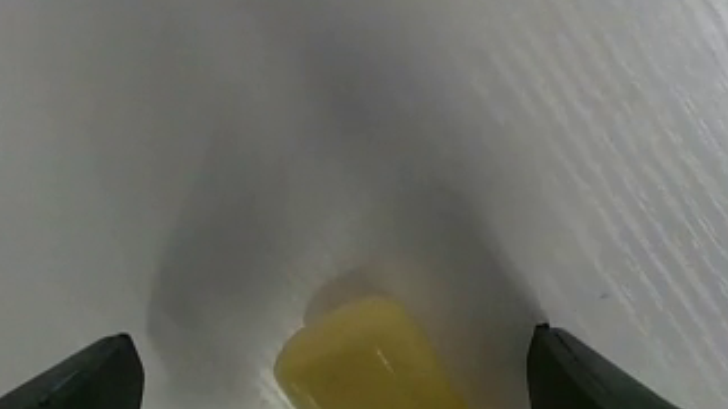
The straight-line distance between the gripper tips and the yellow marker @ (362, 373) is 0.010m.
